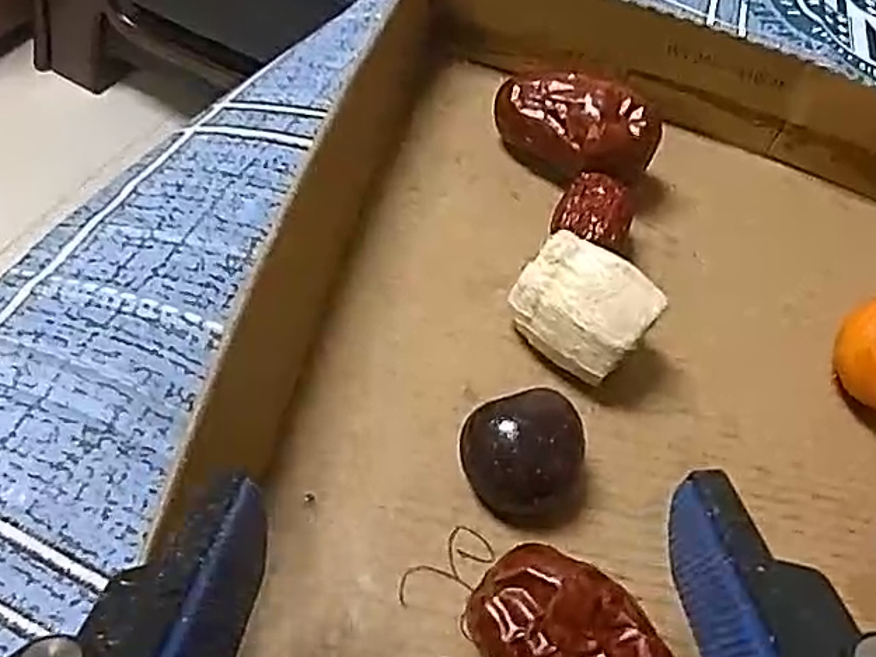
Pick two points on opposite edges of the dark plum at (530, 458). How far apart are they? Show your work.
True size ≈ 2.5 cm
Edge pixels: (465, 475), (586, 445)
Size in the image = √((586 - 465)² + (475 - 445)²) = 125 px
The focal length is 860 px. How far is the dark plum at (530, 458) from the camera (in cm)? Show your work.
Distance from the camera = focal length × true size / size in the image = 860 × 2.5 / 125 = 17.2 cm
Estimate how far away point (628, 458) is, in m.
0.191
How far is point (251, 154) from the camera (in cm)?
23.8
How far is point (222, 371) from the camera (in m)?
0.147
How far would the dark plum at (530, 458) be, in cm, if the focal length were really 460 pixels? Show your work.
Distance from the camera = focal length × true size / size in the image = 460 × 2.5 / 125 = 9.2 cm
